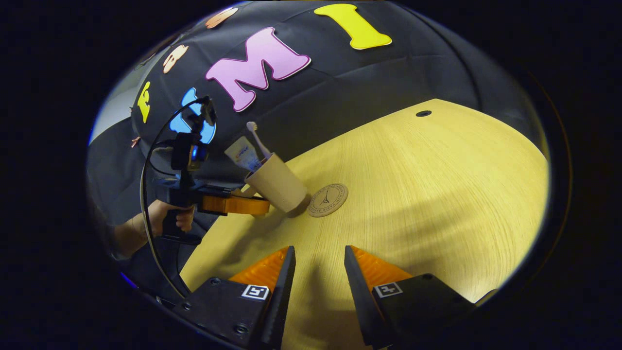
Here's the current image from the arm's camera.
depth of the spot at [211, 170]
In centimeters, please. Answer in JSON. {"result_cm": 76.2}
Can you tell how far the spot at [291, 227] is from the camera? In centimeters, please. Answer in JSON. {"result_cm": 26.9}
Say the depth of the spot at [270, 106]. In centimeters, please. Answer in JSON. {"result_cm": 50.7}
